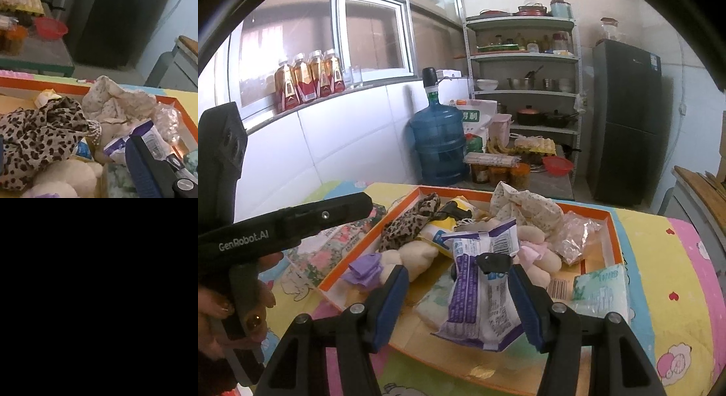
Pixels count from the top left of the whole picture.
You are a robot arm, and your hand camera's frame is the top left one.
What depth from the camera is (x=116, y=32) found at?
6.579ft

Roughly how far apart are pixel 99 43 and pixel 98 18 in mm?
248

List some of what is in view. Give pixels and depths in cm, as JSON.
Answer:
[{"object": "pale dotted cloth", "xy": [119, 101], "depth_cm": 28.9}, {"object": "leopard-print cloth", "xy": [38, 135], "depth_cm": 19.2}, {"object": "orange-rimmed tray", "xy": [188, 123], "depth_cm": 35.1}]

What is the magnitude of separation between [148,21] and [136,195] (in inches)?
80.96

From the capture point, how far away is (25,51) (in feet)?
3.06

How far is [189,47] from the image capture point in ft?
3.67

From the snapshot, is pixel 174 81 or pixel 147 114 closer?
pixel 147 114

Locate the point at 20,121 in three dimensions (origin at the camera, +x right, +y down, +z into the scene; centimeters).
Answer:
(-7.3, 2.2, 20.8)

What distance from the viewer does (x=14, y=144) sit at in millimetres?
190

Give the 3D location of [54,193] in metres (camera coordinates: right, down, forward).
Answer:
(-0.031, 0.072, 0.162)

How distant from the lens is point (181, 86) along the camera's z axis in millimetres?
1205

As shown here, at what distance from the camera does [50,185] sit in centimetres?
17.2

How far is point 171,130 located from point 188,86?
3.089 ft

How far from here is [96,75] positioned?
6.694 feet

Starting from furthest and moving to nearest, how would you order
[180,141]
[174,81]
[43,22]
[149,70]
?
[149,70]
[174,81]
[43,22]
[180,141]

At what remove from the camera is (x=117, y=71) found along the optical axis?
2.23 metres

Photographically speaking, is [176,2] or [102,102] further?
[176,2]

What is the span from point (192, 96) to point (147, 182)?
1.473 ft
